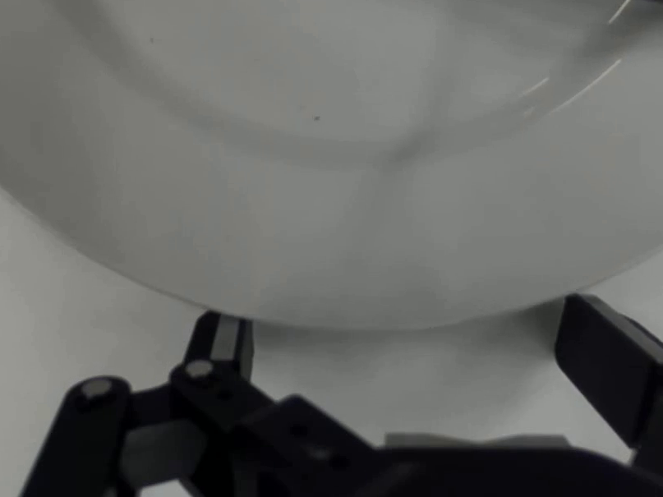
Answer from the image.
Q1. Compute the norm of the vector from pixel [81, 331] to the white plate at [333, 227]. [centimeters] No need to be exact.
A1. 8 cm

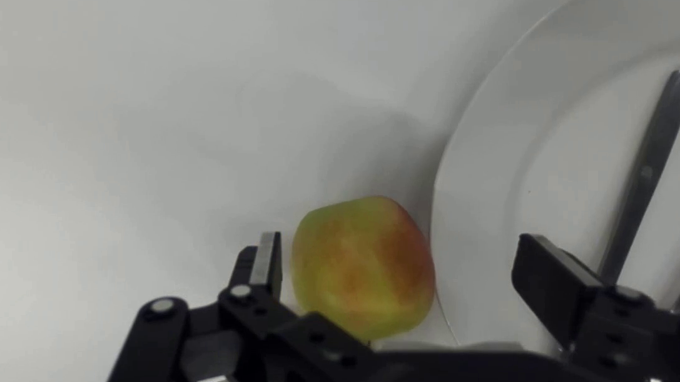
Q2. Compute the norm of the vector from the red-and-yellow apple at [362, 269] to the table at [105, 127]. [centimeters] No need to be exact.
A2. 17 cm

